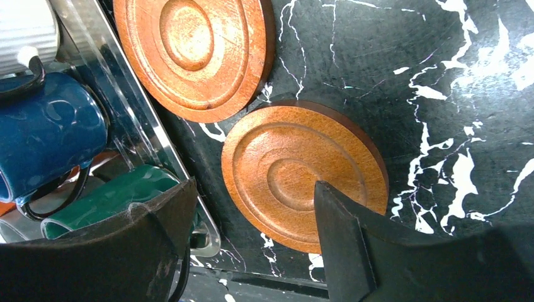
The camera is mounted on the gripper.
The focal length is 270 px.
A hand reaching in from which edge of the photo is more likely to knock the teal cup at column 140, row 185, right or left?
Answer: left
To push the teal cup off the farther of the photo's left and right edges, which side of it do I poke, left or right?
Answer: left
